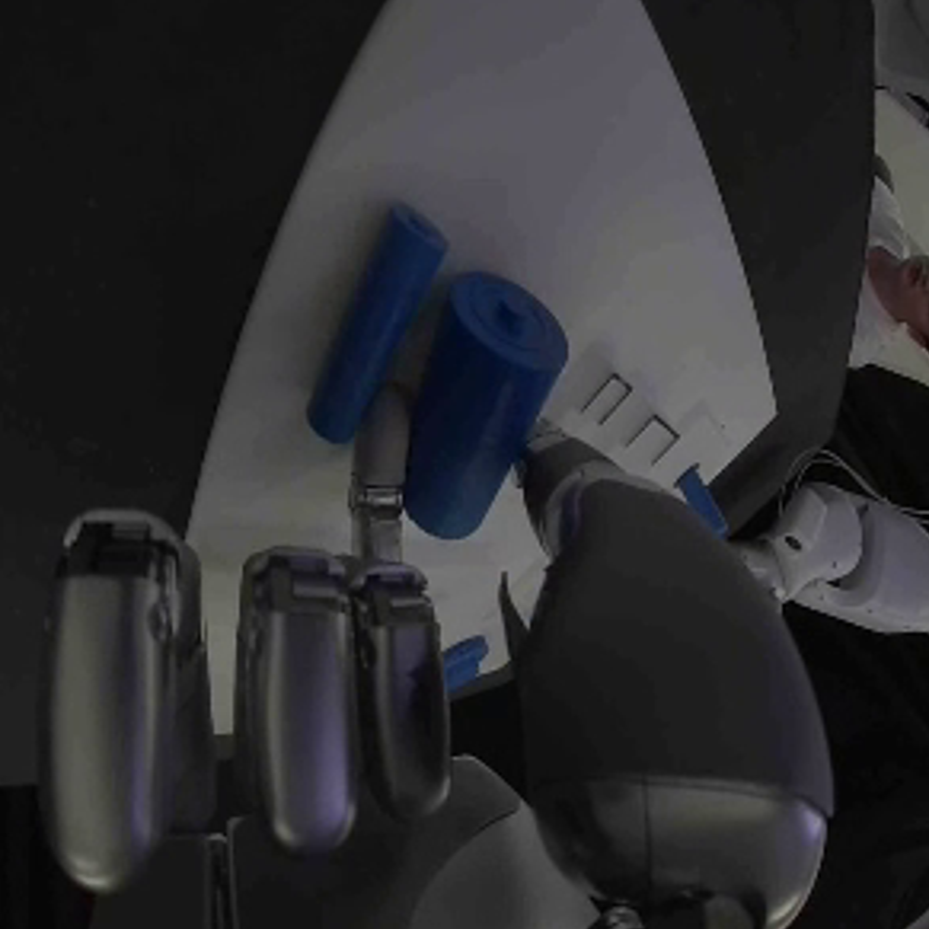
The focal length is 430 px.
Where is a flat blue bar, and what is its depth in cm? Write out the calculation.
Location: (368, 320)
Endpoints: (346, 315), (402, 338)
Size in the image = √((402 − 346)² + (338 − 315)²) = 61 px
True size ≈ 1.4 cm
Depth = focal length × true size / size in the image = 430 × 1.4 / 61 = 9.9 cm
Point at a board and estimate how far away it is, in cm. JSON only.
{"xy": [553, 103], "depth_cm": 8.4}
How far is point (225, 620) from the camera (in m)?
0.168
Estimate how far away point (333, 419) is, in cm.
10.9
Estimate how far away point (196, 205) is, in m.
0.073
